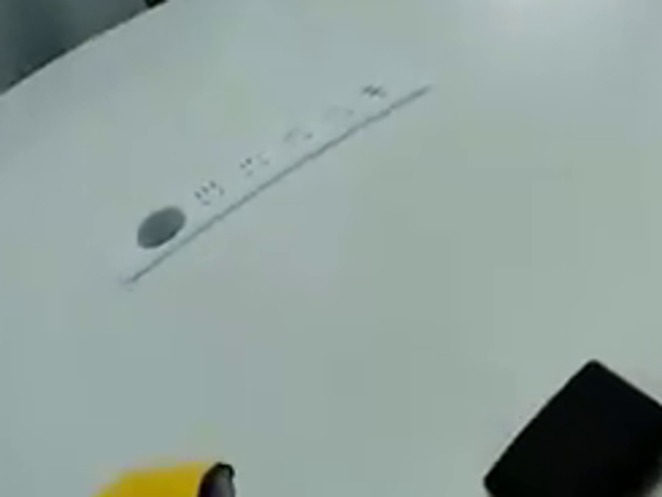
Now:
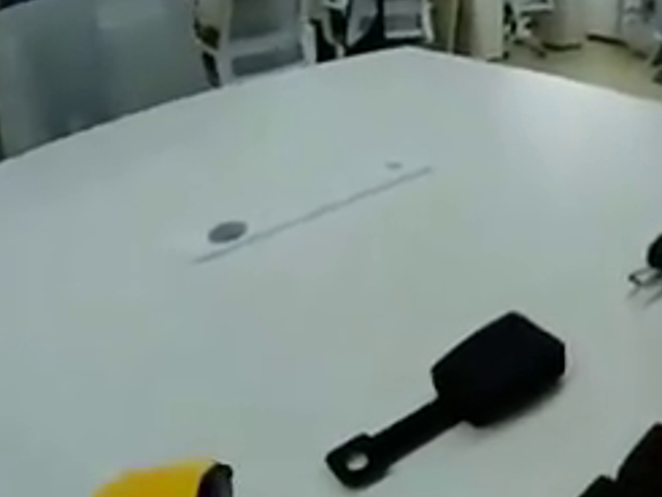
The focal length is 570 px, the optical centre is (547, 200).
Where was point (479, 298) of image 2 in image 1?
[524, 312]
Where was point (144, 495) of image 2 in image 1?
on the gripper
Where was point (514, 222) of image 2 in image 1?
[549, 172]
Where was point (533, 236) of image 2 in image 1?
[578, 192]
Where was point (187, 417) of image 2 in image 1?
out of view
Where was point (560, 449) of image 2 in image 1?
out of view
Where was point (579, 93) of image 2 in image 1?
out of view
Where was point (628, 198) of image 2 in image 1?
out of view
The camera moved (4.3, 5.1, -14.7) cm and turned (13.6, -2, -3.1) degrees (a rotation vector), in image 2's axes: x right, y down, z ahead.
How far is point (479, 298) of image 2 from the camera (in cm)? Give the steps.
In image 1: (524, 312)
Lens distortion: small
Without the rotation = (524, 312) rotated by (-13.6, 2, 3.1) degrees = (533, 461)
Parallax in y = 461 - 298 = 163 px
Pixels from centre = 461 - 200 = 261 px
Depth = (focal length × move down - pixels from centre × move ahead) / parallax = (570 × 5.1 - 261 × (-14.7)) / 163 = (2907 - (-3836.7)) / 163 = 6743.7 / 163 = 41.4 cm
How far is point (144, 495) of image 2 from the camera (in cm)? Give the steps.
In image 1: it moves with the camera, so can't triangulate
Depth by eye ≈ 6.9 cm
